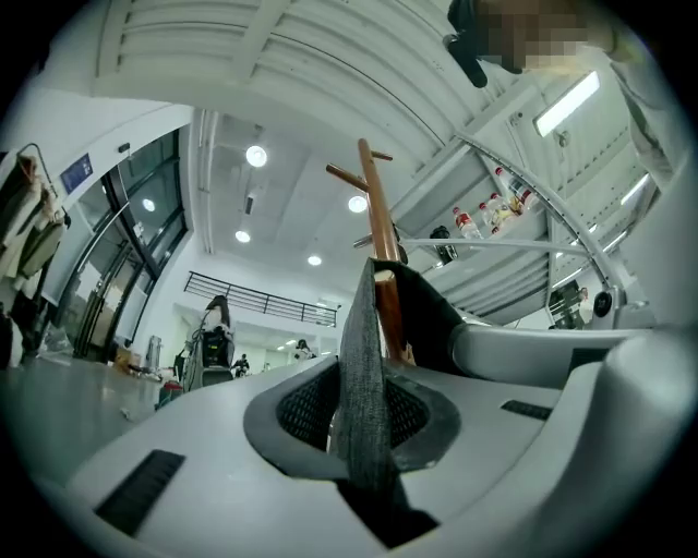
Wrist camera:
Q: From the camera, how far is the point at (390, 142)?
A: Depth: 4.1 feet.
Q: Depth reading at the point at (324, 187)?
A: Depth: 12.0 feet.
Q: Does the point at (238, 207) fall at a range of less than 7 feet from the camera? (yes/no)
A: no
Q: Measure the point at (459, 292) to the point at (390, 142), straight line.
A: Roughly 4.7 feet.
Q: depth of the point at (296, 299)
A: Maybe 18.2 feet.
Q: Tell me how far it is between the point at (238, 207) and the point at (296, 299).
A: Best guess: 11.2 feet.
Q: How far does the camera sit from the point at (459, 292)?
A: Roughly 2.3 feet from the viewpoint.
Q: Give the depth of the point at (265, 185) relative to the camera.
A: Maybe 11.4 feet.
